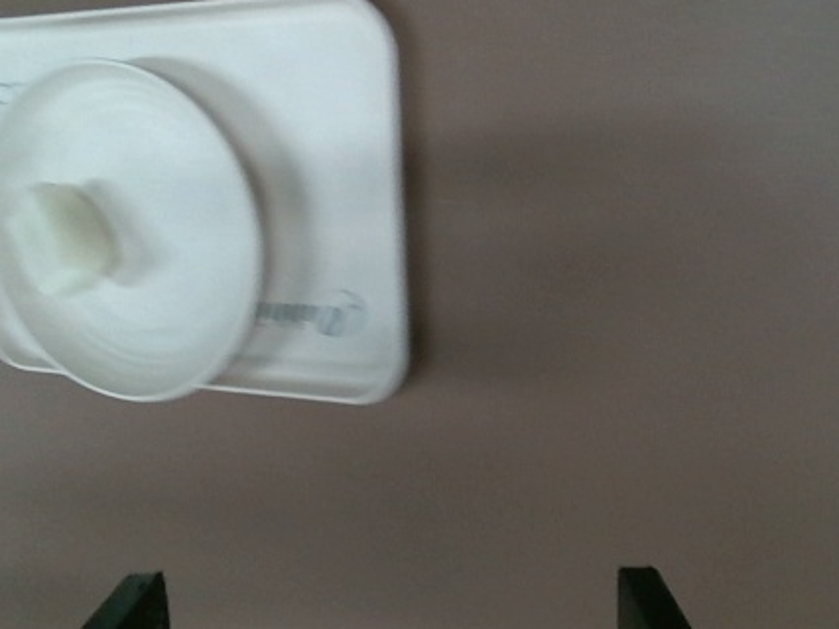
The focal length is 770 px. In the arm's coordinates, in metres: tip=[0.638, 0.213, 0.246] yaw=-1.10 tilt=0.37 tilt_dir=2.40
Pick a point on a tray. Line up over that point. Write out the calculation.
Tray: at (351, 87)
Spot straight below the gripper: (583, 310)
Offset right in the picture ≈ -0.124 m
Offset up in the picture ≈ 0.112 m
Picture right, in the arm's axes = (cos(yaw), sin(yaw)) = (cos(-1.10), sin(-1.10)) = (0.454, -0.891)
Picture up, in the arm's axes = (-sin(yaw), cos(yaw)) = (0.891, 0.454)
Move = offset right × picture right + offset up × picture up = -0.124 × (0.454, -0.891) + 0.112 × (0.891, 0.454) = (0.043, 0.161) m
Goal = tip + move = (0.638, 0.213) + (0.043, 0.161) = (0.681, 0.374) m
Distance to move = √(0.043² + 0.161²) = 0.167 m
Already lined up (within 0.02 m)? 0.167 ≥ 0.02, so no
